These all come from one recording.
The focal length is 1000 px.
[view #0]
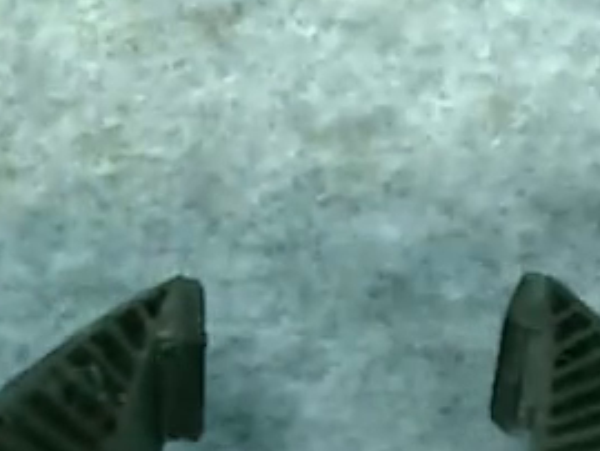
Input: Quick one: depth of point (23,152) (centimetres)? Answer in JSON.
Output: {"estimate_cm": 12.6}
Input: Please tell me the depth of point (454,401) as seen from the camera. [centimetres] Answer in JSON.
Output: {"estimate_cm": 12.8}
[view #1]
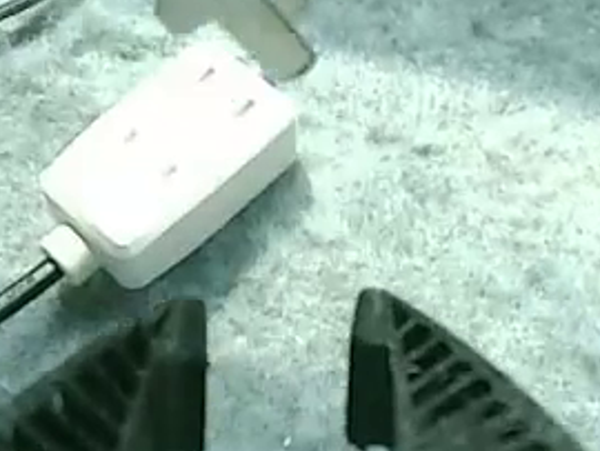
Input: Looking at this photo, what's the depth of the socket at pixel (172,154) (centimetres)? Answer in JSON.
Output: {"estimate_cm": 19.5}
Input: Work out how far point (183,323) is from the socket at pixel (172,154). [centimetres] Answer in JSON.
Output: {"estimate_cm": 8.3}
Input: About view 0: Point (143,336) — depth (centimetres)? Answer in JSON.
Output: {"estimate_cm": 10.8}
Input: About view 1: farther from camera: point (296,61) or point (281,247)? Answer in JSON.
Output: {"estimate": "point (281,247)"}
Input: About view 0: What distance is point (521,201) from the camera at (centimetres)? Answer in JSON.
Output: {"estimate_cm": 12.6}
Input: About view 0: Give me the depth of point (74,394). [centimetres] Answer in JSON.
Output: {"estimate_cm": 9.9}
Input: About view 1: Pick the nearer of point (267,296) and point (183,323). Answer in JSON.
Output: {"estimate": "point (183,323)"}
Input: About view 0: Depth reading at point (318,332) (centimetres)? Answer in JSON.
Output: {"estimate_cm": 12.7}
